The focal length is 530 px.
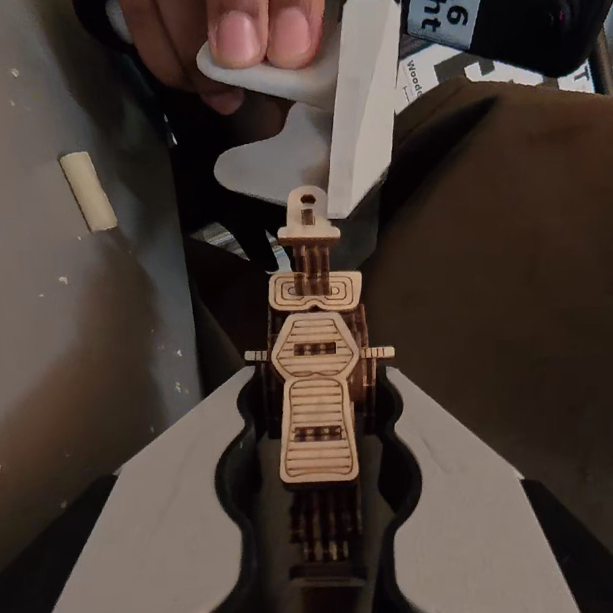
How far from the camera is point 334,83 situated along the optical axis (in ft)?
0.54

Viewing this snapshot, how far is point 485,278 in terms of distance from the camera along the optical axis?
0.28 metres

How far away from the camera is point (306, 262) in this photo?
14.2 cm

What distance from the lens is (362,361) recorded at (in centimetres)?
12.1

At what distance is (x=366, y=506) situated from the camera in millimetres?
203

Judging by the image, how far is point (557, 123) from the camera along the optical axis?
12.79 inches

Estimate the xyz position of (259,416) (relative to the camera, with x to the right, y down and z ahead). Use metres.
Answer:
(-0.011, 0.027, 0.122)

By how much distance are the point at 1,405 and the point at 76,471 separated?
27 millimetres

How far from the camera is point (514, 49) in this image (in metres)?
0.25

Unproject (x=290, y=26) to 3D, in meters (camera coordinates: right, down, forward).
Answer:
(-0.004, -0.075, 0.170)

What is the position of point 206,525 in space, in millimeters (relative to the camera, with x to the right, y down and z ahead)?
(-16, 35, 78)

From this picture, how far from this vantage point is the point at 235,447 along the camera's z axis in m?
0.10

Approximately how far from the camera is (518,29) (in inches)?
9.63
